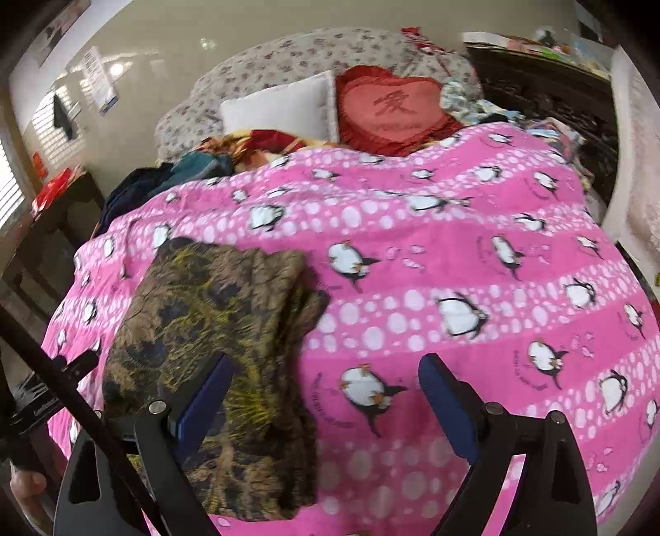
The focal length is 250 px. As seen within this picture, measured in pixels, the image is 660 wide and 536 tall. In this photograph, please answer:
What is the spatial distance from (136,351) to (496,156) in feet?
1.952

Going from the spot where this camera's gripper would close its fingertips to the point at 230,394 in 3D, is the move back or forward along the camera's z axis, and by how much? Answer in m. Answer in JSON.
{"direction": "forward", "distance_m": 0.029}

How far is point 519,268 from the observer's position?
0.231m

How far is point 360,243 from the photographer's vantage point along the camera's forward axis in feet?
0.875

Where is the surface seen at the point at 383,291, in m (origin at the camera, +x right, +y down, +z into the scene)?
(0.056, 0.007, 0.240)

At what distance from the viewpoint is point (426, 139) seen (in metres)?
0.558

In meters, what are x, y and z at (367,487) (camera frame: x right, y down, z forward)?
(0.029, 0.143, 0.134)

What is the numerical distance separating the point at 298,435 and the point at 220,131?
978 millimetres

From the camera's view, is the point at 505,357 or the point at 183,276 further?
the point at 183,276

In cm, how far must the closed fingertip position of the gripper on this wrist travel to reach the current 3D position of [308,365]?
9.1

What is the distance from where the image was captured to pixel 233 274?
228 mm

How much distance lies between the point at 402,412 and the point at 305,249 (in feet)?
0.625

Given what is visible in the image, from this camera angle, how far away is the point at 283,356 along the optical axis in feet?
0.618

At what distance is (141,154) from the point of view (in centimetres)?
110.1

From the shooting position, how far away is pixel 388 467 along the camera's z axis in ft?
0.458

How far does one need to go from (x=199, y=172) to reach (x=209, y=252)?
0.476m

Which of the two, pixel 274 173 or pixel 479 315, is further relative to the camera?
pixel 274 173

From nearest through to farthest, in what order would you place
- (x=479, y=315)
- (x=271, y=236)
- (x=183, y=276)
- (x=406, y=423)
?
(x=406, y=423)
(x=479, y=315)
(x=183, y=276)
(x=271, y=236)

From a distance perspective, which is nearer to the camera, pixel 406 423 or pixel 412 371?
pixel 406 423

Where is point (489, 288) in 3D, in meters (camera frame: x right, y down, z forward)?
(0.170, 0.005, 0.223)

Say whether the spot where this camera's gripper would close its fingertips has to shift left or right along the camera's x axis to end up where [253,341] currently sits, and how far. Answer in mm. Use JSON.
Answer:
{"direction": "left", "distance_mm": 53}

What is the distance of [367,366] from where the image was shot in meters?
0.198

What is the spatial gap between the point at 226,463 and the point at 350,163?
0.499m

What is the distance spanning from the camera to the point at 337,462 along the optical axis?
15.1cm

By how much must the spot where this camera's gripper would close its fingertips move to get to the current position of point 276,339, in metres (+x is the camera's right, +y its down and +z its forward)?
(-0.037, 0.005, 0.053)

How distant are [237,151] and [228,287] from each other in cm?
60.8

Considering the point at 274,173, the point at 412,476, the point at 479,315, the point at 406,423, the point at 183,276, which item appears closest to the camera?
the point at 412,476
